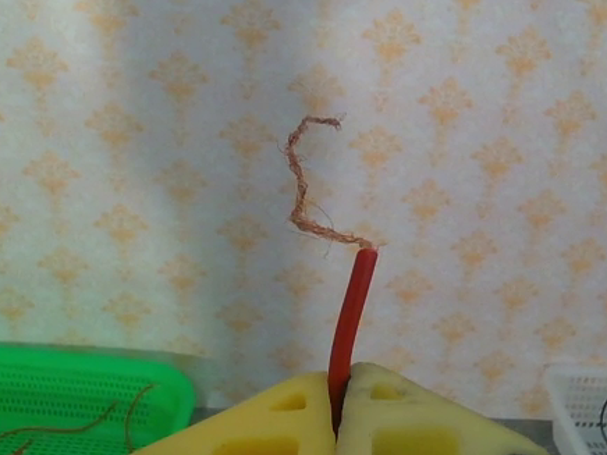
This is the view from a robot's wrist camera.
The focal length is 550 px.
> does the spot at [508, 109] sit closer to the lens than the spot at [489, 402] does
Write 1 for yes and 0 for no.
1
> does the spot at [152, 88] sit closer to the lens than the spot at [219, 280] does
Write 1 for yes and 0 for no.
1
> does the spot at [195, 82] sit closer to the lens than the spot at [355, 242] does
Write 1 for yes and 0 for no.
1
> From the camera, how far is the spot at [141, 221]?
The camera is 0.655 metres from the spot at [141, 221].
